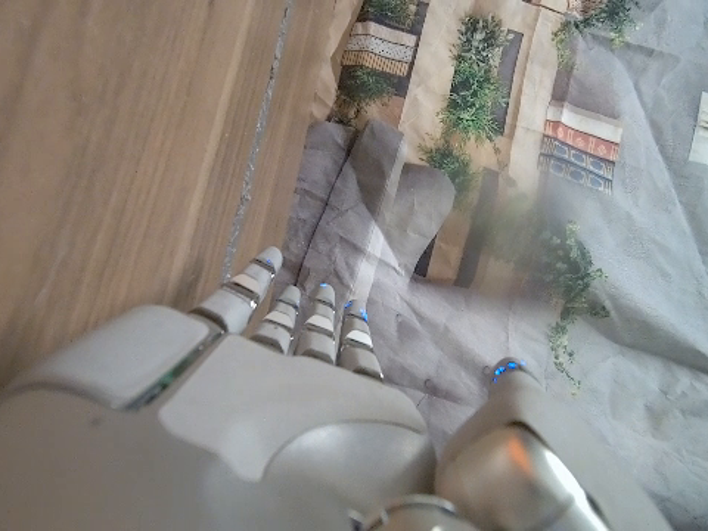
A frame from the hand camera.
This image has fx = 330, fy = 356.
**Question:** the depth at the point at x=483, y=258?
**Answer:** around 553 mm

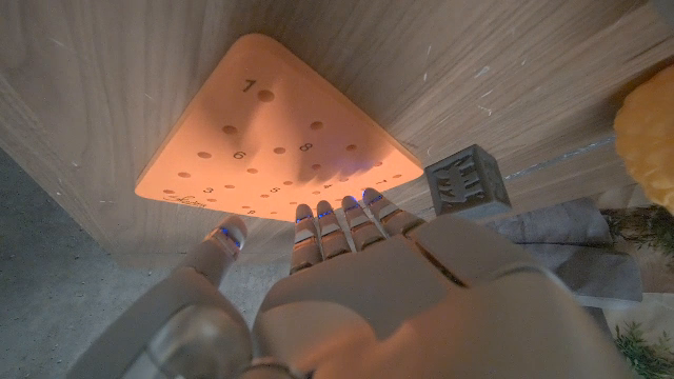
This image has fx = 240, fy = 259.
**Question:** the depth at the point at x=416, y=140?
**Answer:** around 206 mm

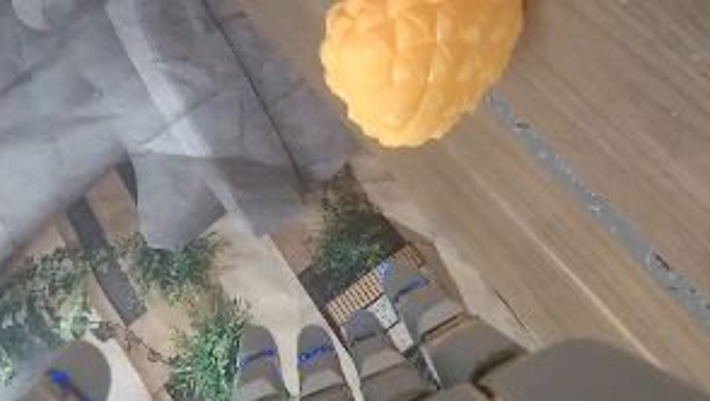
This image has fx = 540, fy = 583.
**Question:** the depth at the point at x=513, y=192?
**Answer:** around 419 mm

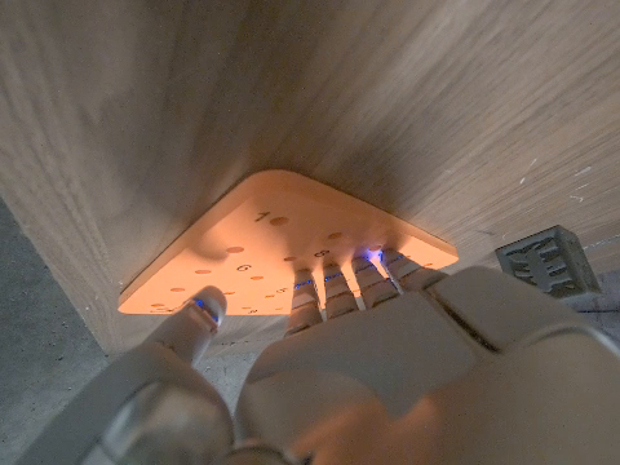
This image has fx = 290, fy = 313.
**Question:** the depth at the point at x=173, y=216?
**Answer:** around 106 mm

